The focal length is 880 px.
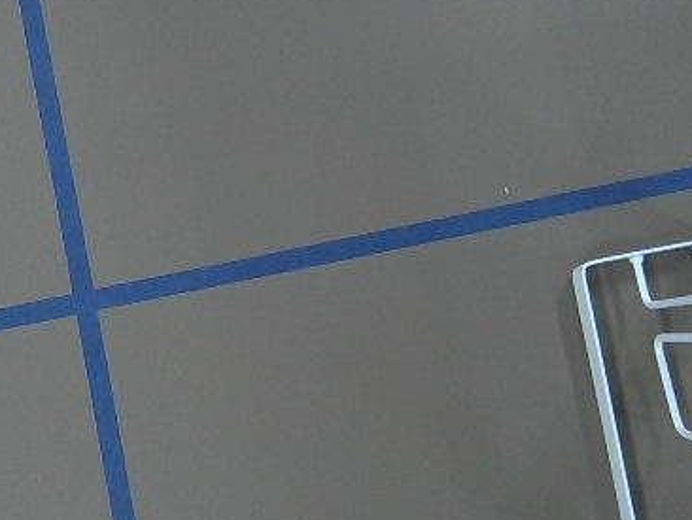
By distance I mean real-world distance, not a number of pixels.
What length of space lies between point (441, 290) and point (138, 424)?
0.496ft

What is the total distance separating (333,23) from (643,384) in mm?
218

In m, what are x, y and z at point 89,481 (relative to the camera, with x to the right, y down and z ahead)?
(-0.116, 0.101, 0.389)

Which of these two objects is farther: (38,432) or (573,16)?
(573,16)

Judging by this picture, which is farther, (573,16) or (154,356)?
(573,16)

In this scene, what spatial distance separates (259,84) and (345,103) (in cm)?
4.1

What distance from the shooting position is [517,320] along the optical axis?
40.4 centimetres

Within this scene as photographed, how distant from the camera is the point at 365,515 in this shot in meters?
0.391

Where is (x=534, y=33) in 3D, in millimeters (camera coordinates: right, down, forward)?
(87, -106, 422)

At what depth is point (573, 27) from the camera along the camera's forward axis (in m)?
0.423

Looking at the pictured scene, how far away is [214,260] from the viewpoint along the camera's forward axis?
40.3 centimetres

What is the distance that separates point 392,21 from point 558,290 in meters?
0.147

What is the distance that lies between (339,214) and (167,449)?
13.3 centimetres

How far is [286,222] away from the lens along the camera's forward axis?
40.6 cm

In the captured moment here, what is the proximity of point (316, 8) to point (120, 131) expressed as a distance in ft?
0.359

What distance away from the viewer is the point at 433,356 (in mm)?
401

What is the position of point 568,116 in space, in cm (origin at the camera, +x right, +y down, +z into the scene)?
(10.2, -6.6, 41.7)

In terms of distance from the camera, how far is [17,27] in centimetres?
41.2

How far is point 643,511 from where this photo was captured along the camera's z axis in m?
0.396

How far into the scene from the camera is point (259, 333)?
1.311 ft
